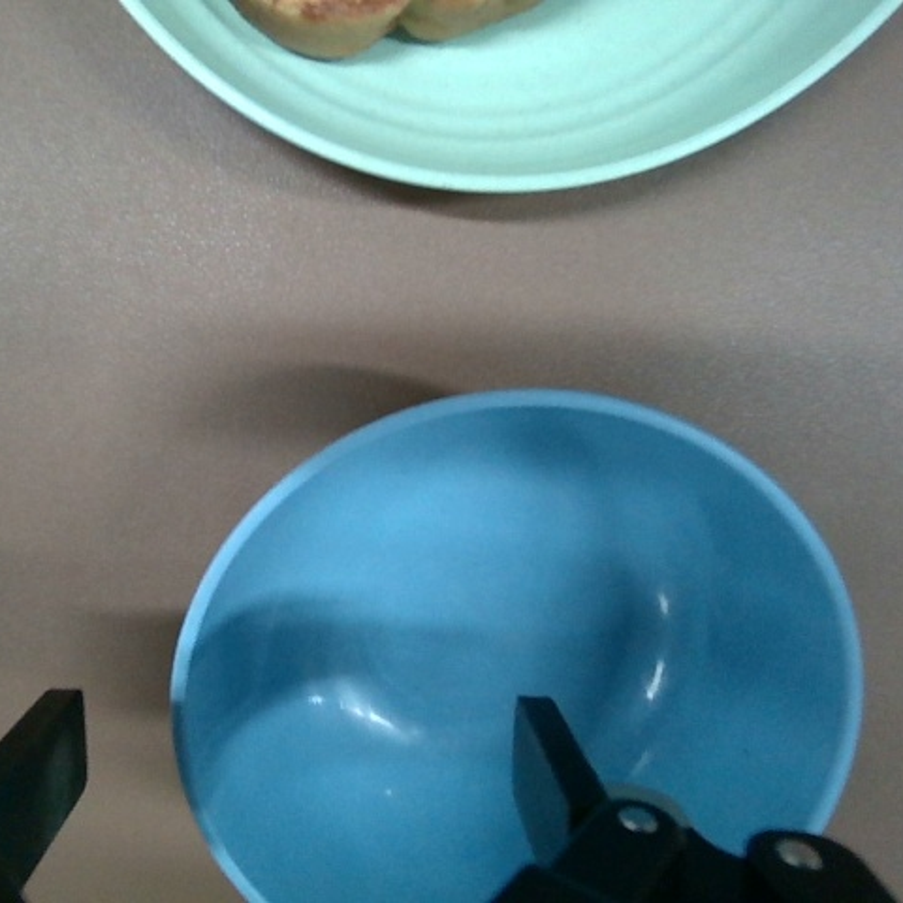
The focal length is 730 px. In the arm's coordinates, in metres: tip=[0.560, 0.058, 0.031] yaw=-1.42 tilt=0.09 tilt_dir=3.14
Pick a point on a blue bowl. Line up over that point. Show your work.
Blue bowl: pixel (484, 550)
Where the gripper would land: (307, 686)
Gap right in the image ~ 0.047 m
Gap up in the image ~ 0.033 m
Image right, in the arm's axes = (cos(yaw), sin(yaw)) = (cos(-1.42), sin(-1.42)) = (0.150, -0.989)
Image up, in the arm's axes = (-sin(yaw), cos(yaw)) = (0.989, 0.150)
Move = gap right * image right + gap up * image up = 0.047 * (0.150, -0.989) + 0.033 * (0.989, 0.150) = (0.040, -0.042) m
Goal = tip + move = (0.560, 0.058) + (0.040, -0.042) = (0.600, 0.016) m
Distance to move = sqrt(0.040**2 + (-0.042)**2) = 0.058 m
Lined up before moving (within 0.02 m)? 0.058 >= 0.02, so no
